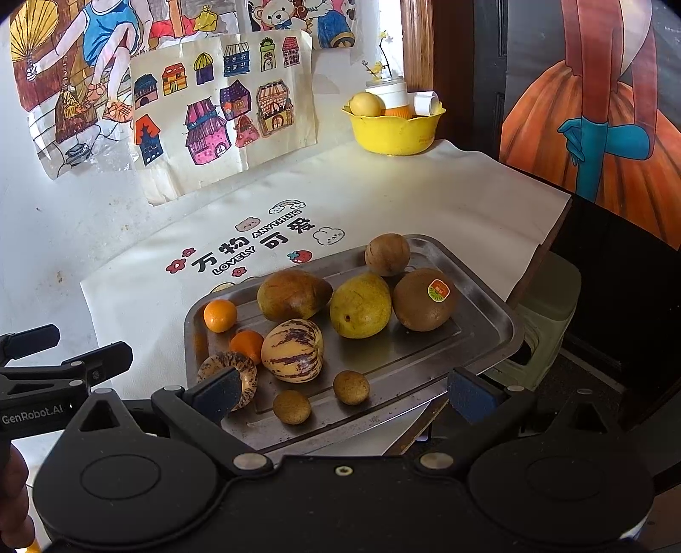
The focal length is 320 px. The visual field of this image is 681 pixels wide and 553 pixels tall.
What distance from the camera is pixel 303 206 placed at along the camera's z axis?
0.488 meters

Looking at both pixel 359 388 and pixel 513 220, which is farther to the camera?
pixel 513 220

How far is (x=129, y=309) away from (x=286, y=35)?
1.737 feet

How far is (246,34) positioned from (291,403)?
560 millimetres

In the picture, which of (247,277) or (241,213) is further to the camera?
(241,213)

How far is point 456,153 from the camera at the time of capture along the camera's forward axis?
2.000ft

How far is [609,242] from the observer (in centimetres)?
64.1

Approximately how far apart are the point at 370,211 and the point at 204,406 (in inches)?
16.03

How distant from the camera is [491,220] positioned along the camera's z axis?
0.422 metres

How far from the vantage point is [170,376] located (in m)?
0.273

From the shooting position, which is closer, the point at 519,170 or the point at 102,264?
the point at 102,264

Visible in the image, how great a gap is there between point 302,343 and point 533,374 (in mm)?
803

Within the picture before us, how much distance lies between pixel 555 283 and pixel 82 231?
3.278 ft

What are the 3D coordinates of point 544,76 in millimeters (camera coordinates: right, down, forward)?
(493, -535, 527)

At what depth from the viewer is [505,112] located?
0.673 meters

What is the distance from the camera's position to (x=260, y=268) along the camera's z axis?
0.387m

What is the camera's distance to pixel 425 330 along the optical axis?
0.902ft

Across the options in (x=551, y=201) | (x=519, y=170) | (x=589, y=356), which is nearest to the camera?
(x=551, y=201)

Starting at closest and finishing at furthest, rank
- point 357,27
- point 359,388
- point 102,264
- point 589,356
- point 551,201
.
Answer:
point 359,388
point 102,264
point 551,201
point 357,27
point 589,356

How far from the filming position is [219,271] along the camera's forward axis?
388 millimetres

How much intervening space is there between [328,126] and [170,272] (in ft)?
1.503

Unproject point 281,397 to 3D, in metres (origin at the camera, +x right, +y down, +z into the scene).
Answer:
(-0.049, 0.081, 0.235)

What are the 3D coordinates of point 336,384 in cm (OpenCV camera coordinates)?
(-0.6, 7.1, 24.3)
